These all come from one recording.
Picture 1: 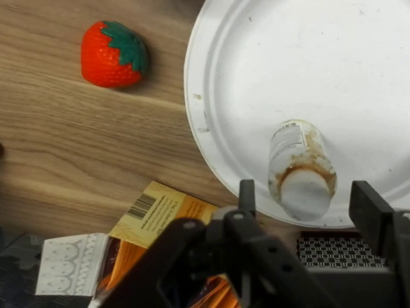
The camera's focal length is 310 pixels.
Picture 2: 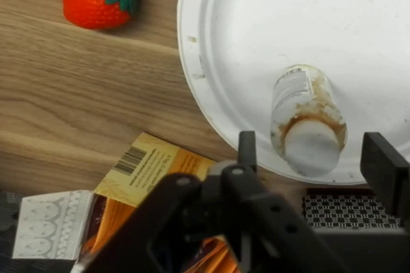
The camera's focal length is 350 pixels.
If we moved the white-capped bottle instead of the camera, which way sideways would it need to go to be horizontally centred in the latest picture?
left
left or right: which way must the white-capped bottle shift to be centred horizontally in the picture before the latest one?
left
